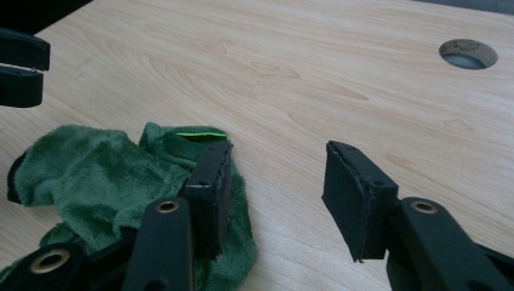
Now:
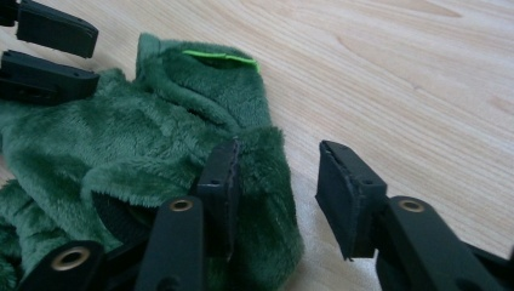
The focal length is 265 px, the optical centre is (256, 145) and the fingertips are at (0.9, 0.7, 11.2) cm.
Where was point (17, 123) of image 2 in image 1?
[59, 186]
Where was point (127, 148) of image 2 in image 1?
[142, 195]
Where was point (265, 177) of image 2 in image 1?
[232, 206]
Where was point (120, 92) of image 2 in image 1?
[130, 151]
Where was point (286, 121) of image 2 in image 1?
[254, 174]
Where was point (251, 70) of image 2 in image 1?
[222, 141]
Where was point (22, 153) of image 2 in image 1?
[69, 206]
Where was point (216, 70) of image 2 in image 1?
[198, 144]
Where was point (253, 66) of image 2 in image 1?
[224, 137]
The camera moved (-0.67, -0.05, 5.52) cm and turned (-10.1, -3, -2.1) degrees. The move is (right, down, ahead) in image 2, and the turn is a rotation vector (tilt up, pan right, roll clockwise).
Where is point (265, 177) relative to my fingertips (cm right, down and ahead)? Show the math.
Same point in image 1: (232, 206)
Lens distortion: small, but the parallax is too slight for a reliable depth
Estimated depth ≈ 8.6 cm
Right of the camera = (x - centre x) × depth / focal length = (265 - 256) × 8.6 / 265 = 0.3 cm
Down from the camera = (y - centre y) × depth / focal length = (177 - 145) × 8.6 / 265 = 1.0 cm
Offset = (right, down, depth) - fingertips = (0.3, 1.0, 8.6) - (0.9, 0.7, 11.2) = (-0.6, 0.3, -2.6) cm
Between the fingers? maybe
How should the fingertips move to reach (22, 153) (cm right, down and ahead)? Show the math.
Same point in image 1: (69, 206)
Lens distortion: small
With the camera's turn undone = (69, 206) rotated by (10.1, 3, 2.1) degrees = (92, 151)
Shift in x = 92 - 22 = 70 px
Pixels from centre = 92 - 256 = -164 px
Depth = (focal length × move right - pixels from centre × move ahead) / shift = (265 × (-0.67) - (-164) × 5.52) / 70 = (-177.55 - (-905.28)) / 70 = 727.73 / 70 = 10.4 cm
Right of the camera = (x - centre x) × depth / focal length = (22 - 256) × 10.4 / 265 = -9.2 cm
Down from the camera = (y - centre y) × depth / focal length = (153 - 145) × 10.4 / 265 = 0.3 cm
Offset = (right, down, depth) - fingertips = (-9.2, 0.3, 10.4) - (0.9, 0.7, 11.2) = (-10.1, -0.4, -0.8) cm
Between the fingers? no
